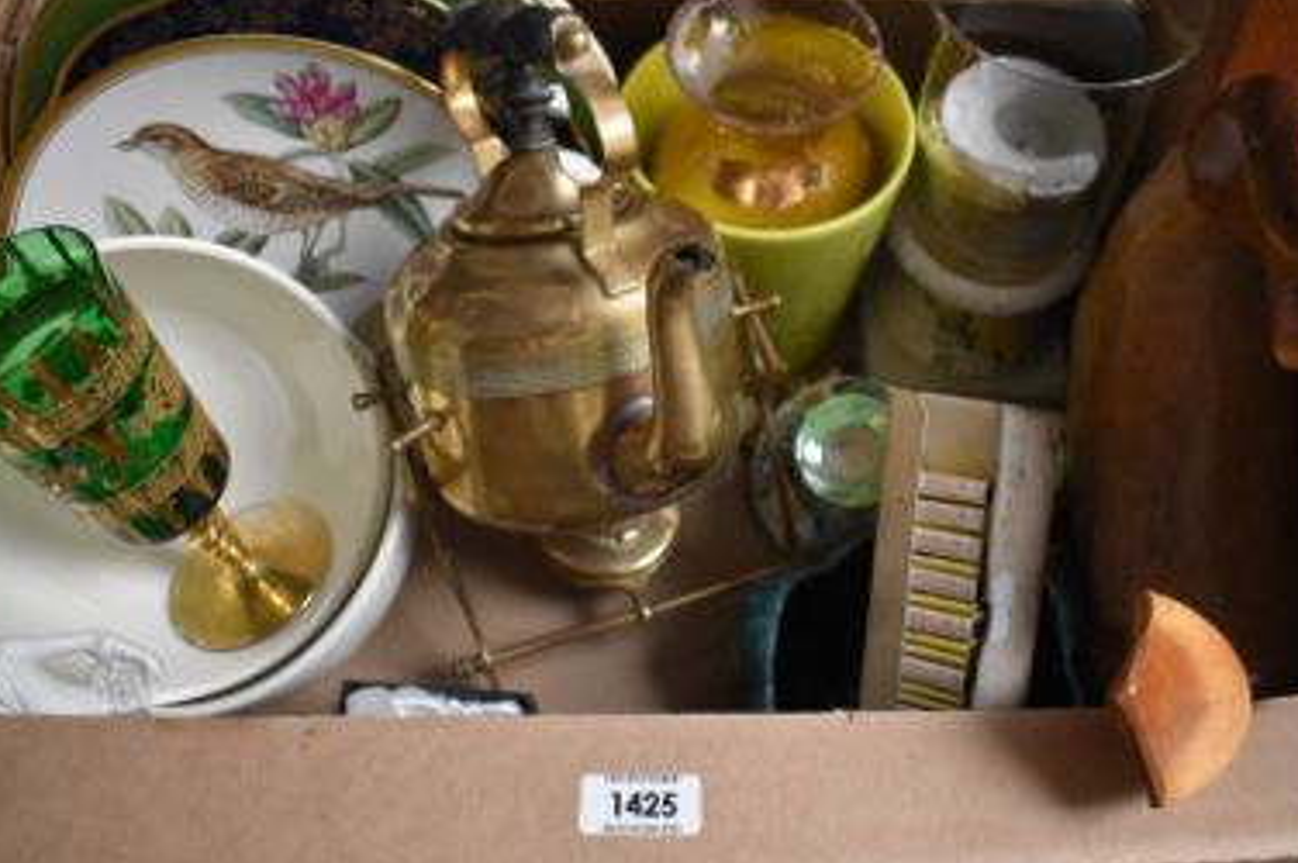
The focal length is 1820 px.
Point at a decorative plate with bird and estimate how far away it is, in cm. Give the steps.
Pixel: (253, 160)
Edges: (25, 143), (474, 174)
Apparent size = √((474 - 25)² + (174 - 143)²) = 450 px
True size ≈ 23.3 cm
Depth = focal length × true size / apparent size = 1820 × 23.3 / 450 = 94.2 cm
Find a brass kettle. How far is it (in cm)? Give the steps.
Pixel: (564, 315)
Edges: (509, 5), (612, 585)
Apparent size = √((612 - 509)² + (585 - 5)²) = 589 px
True size ≈ 25.5 cm
Depth = focal length × true size / apparent size = 1820 × 25.5 / 589 = 78.8 cm
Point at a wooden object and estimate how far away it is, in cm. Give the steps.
Pixel: (1216, 381)
Edges: (1106, 678), (1258, 77)
Apparent size = √((1258 - 1106)² + (678 - 77)²) = 620 px
True size ≈ 27.8 cm
Depth = focal length × true size / apparent size = 1820 × 27.8 / 620 = 81.6 cm
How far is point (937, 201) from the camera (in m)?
0.96
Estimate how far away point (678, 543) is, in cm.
97.6
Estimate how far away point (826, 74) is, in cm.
94.8
